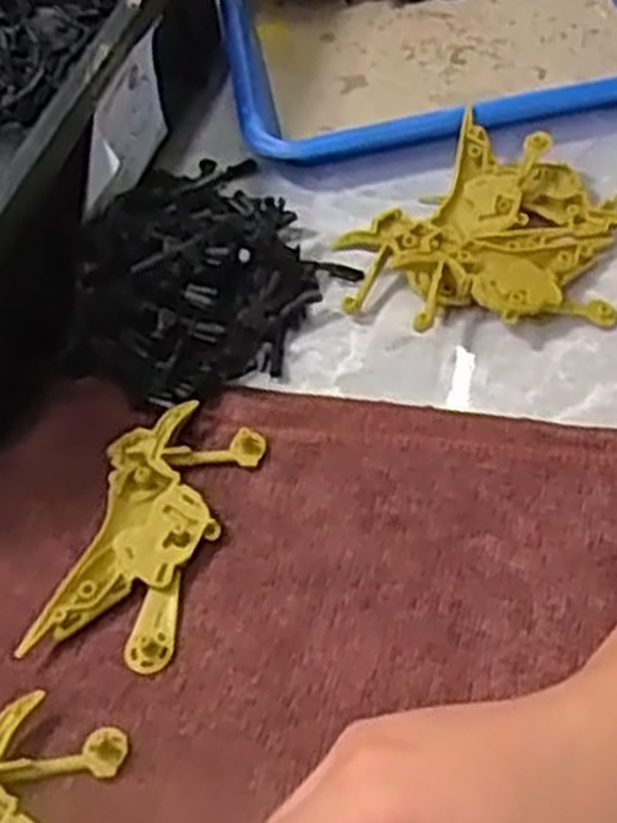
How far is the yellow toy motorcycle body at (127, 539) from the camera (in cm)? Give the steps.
Edge pixels: (243, 427), (131, 671)
Actual span ≈ 10.0 cm
Apparent span = √((243 − 131)² + (671 − 427)²) = 268 px
Focal length ≈ 1070 px
Distance from the camera = focal length × actual span / apparent span = 1070 × 10.0 / 268 = 39.9 cm
